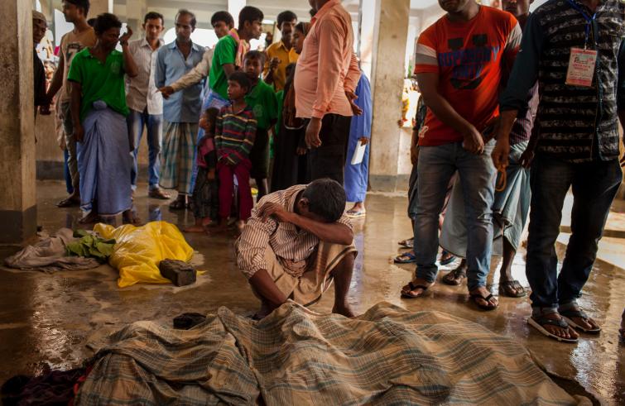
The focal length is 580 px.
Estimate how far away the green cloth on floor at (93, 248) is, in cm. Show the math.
Edges: (67, 242), (112, 252)
Real size ≈ 34.3 cm
Apparent size = √((112 − 67)² + (252 − 242)²) = 46 px
Depth = focal length × real size ÷ apparent size = 580 × 34.3 ÷ 46 = 432.5 cm
